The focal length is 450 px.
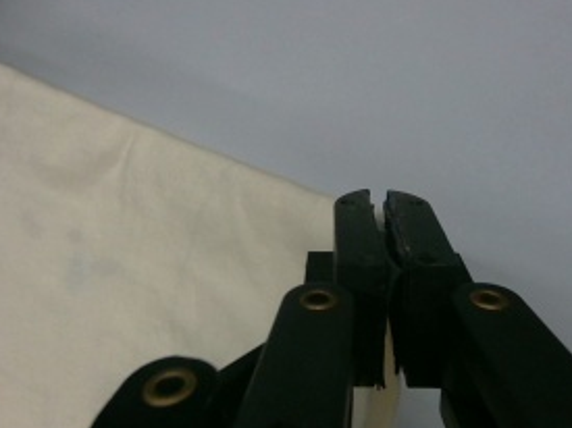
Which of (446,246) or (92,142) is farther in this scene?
(92,142)

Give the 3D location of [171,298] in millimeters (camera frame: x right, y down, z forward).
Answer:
(-45, 34, 190)

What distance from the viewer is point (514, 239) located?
17.6 cm

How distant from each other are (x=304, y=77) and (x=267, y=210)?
86 millimetres

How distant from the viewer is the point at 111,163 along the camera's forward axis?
0.221 meters

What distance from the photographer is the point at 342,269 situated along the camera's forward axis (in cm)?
8.1

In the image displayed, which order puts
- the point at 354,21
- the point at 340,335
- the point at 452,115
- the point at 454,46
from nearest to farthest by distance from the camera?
the point at 340,335, the point at 452,115, the point at 454,46, the point at 354,21

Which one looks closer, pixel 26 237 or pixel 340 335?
pixel 340 335

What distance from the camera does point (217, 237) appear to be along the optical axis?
0.643 feet

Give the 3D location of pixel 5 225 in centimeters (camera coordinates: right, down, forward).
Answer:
(-12.7, 0.5, 22.1)

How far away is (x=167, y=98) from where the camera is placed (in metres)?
0.248

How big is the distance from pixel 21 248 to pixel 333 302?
7.39 inches

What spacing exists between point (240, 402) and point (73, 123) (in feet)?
0.655

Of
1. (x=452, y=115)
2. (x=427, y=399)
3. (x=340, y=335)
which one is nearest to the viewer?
(x=340, y=335)

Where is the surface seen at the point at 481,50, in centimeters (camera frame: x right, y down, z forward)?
(10.3, -8.6, 22.5)

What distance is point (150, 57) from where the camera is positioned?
266 mm

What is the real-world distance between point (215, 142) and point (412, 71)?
0.352 ft

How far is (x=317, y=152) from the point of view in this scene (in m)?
0.214

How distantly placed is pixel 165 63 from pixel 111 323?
14.7 cm

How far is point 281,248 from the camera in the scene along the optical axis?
183 millimetres

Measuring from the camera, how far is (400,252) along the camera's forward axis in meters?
0.086

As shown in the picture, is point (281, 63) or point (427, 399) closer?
point (427, 399)
